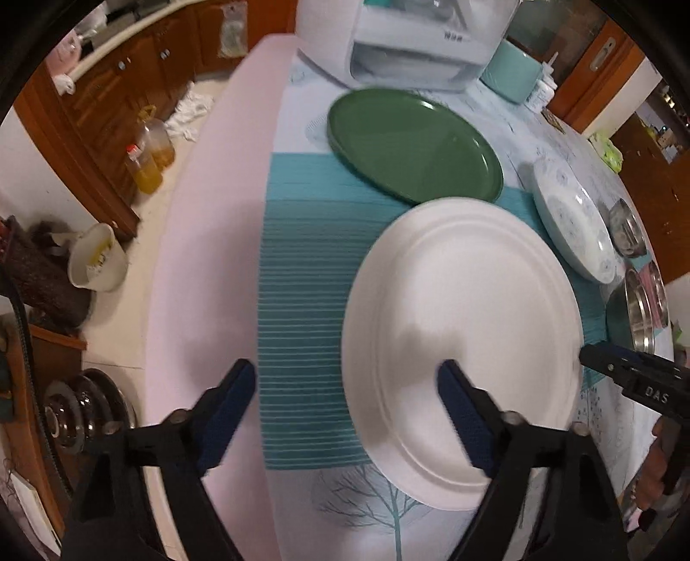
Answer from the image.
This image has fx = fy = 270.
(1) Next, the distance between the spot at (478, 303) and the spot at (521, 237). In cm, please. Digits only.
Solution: 8.1
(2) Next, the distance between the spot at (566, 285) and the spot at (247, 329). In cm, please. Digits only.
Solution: 27.5
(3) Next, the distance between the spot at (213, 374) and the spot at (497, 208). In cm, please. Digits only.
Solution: 24.2
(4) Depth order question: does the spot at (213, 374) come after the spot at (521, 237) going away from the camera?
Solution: No
